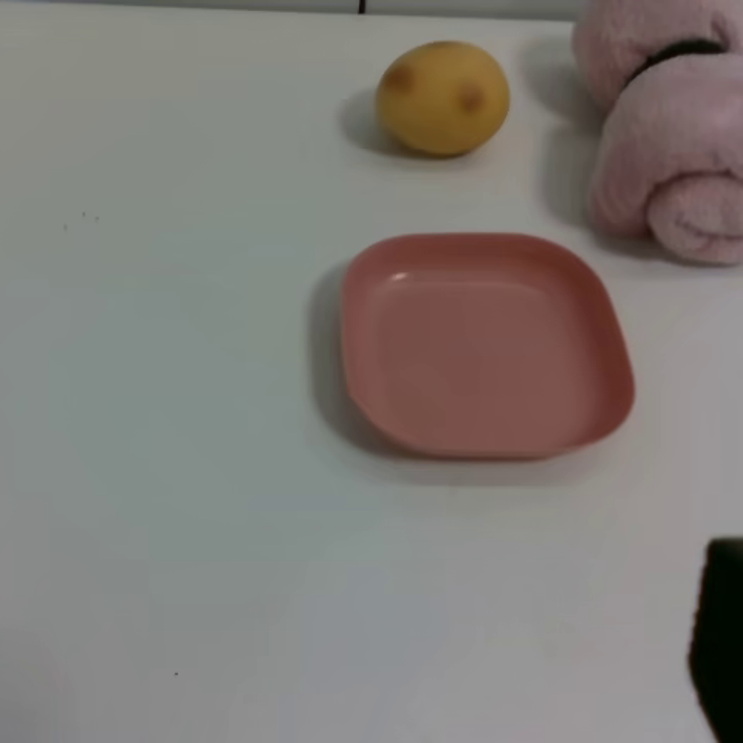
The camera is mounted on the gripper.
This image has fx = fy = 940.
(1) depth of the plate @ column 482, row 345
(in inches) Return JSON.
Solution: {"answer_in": 18.3}
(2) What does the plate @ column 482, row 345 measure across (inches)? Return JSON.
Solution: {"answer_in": 5.3}
